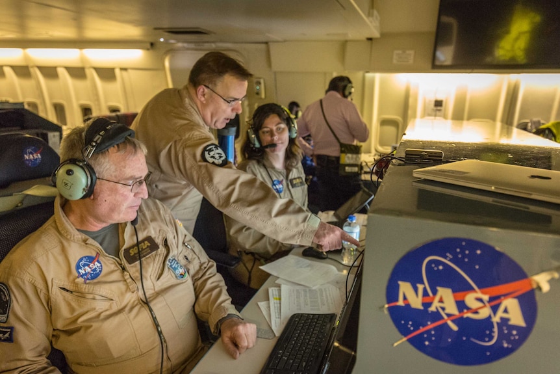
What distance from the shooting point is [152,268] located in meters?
1.35

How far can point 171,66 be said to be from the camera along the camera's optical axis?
199 inches

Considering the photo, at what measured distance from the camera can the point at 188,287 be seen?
145 cm

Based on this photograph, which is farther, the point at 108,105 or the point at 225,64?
the point at 108,105

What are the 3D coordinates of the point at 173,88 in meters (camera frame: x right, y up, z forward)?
(-0.54, 0.50, 1.86)

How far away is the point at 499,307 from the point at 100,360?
3.89 feet

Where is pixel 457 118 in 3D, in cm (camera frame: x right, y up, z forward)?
(199, 77, 413)

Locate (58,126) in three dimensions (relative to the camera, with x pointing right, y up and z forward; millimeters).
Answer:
(-1813, 495, 3008)

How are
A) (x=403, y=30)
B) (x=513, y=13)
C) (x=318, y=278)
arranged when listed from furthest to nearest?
(x=403, y=30) > (x=513, y=13) > (x=318, y=278)

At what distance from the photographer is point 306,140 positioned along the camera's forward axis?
430cm

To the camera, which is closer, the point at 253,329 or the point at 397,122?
the point at 253,329

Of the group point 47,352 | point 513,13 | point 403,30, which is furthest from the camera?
point 403,30

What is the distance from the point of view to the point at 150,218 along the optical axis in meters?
1.44

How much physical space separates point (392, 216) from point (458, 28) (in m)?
3.47

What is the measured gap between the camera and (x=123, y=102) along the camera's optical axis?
571 cm

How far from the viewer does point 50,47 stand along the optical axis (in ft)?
16.6

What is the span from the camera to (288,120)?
2.32 meters

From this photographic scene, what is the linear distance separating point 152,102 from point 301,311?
47.0 inches

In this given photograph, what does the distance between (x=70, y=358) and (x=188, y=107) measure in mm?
1107

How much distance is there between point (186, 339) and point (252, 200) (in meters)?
0.58

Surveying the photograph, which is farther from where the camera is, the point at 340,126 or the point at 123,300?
the point at 340,126

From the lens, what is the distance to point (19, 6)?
217 centimetres

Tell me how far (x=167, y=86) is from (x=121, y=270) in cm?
452
